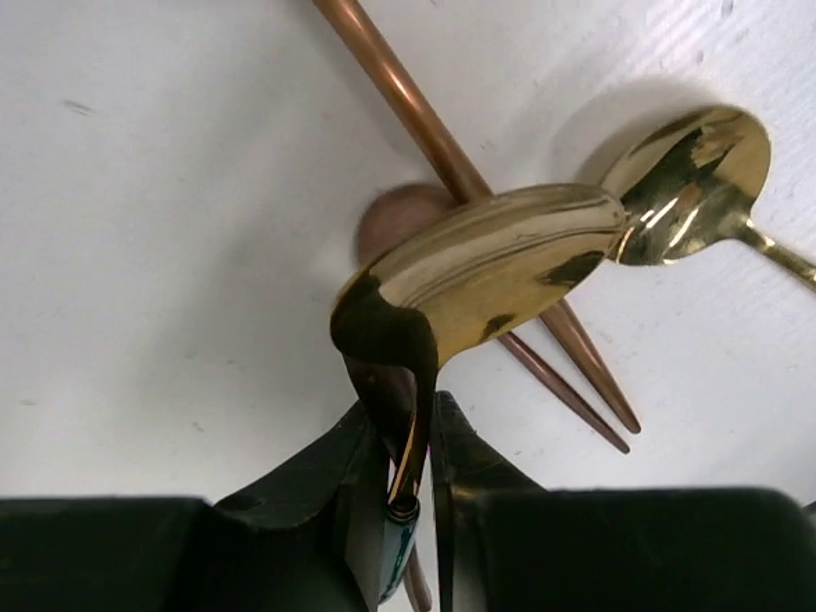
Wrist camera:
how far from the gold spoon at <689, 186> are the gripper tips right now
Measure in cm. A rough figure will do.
9
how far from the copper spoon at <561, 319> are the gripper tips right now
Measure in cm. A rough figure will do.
5
